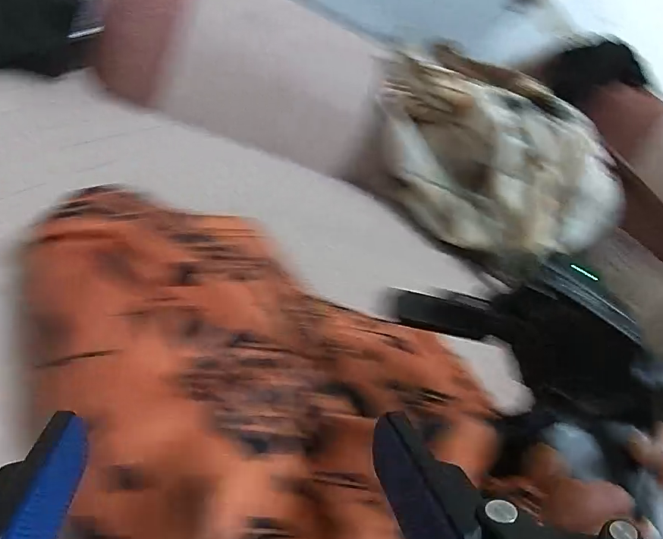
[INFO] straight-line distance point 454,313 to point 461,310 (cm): 0.4
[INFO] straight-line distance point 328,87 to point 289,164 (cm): 12.3
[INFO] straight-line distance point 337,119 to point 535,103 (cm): 37.7
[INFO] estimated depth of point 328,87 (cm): 60.2
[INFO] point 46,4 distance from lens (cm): 36.6
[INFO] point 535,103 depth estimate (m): 0.726
